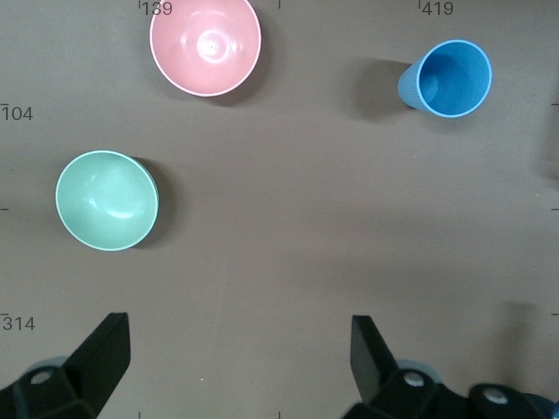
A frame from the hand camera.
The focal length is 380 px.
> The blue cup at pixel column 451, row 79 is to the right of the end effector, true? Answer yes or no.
Yes.
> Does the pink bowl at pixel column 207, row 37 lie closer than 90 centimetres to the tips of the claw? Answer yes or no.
Yes.
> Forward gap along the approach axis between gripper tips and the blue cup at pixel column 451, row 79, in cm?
33.3 centimetres.
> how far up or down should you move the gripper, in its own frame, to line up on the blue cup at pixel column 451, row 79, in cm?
Up by 15.8 centimetres.
